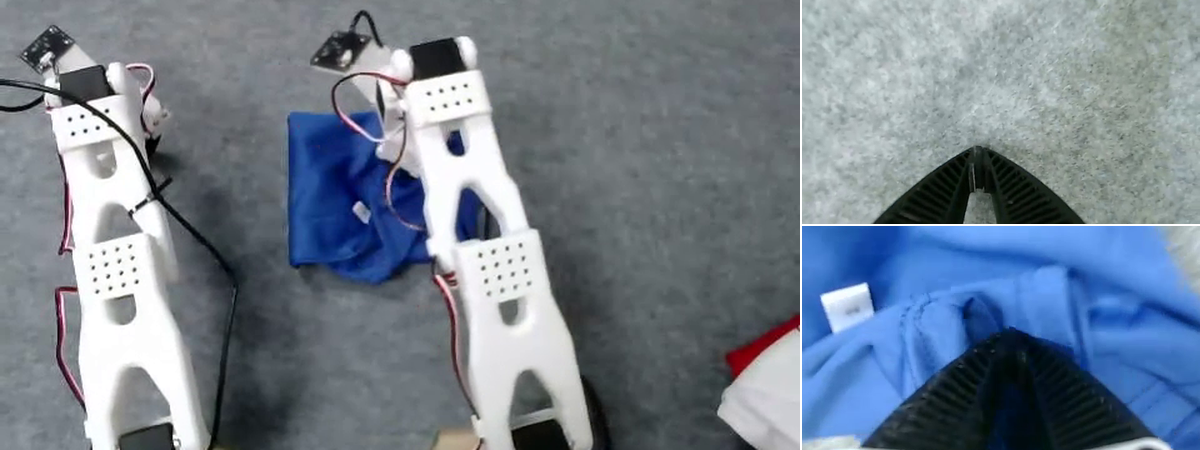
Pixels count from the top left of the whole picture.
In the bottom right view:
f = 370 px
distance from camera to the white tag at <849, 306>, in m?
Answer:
0.135 m
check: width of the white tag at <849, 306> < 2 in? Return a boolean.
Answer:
True
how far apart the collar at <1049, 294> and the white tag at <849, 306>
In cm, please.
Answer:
7.3 cm
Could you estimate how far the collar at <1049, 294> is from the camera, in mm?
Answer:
128 mm
